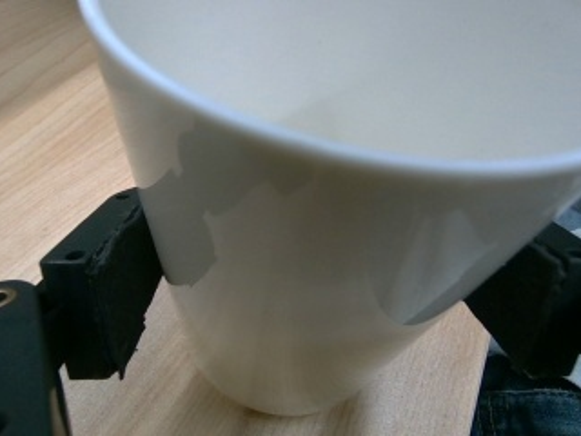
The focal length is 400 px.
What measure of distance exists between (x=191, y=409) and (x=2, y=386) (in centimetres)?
7.3

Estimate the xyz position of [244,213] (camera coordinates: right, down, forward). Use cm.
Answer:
(-0.5, 0.0, 4.2)

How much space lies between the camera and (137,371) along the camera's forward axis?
0.377 ft

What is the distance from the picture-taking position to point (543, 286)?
72 mm

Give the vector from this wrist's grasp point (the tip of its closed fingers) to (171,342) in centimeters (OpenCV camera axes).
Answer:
(-4.4, 3.7, 1.0)

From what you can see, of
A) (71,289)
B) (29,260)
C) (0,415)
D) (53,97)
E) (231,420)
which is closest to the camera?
(0,415)

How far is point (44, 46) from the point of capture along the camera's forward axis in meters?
0.209

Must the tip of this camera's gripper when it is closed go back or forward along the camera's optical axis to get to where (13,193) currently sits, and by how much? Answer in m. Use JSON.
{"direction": "forward", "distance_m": 0.036}

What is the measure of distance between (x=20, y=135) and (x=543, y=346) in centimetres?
19.7

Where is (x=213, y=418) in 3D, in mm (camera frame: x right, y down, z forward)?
(-22, 57, 110)

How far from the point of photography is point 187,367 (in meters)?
0.118

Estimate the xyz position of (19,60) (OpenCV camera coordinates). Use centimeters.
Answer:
(-14.0, -8.1, 19.8)

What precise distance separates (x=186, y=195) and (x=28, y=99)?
18.4cm

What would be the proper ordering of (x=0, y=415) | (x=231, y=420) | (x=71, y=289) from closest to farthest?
(x=0, y=415) < (x=71, y=289) < (x=231, y=420)

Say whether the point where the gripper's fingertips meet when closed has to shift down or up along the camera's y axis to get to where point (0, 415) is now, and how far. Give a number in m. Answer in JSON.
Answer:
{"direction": "down", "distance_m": 0.020}

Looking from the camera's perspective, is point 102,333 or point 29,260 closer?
point 102,333

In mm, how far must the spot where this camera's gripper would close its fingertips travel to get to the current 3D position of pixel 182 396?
63

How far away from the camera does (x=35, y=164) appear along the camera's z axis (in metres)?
0.158

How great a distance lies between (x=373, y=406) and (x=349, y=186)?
103 mm

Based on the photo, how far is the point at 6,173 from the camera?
153 mm

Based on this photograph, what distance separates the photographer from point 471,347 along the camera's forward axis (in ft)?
0.439

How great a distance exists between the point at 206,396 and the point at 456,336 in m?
0.085

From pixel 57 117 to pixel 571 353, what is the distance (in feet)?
0.663

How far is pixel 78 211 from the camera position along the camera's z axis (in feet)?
0.481

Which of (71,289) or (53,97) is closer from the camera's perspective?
(71,289)

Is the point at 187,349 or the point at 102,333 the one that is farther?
the point at 187,349

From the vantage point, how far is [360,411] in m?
0.117
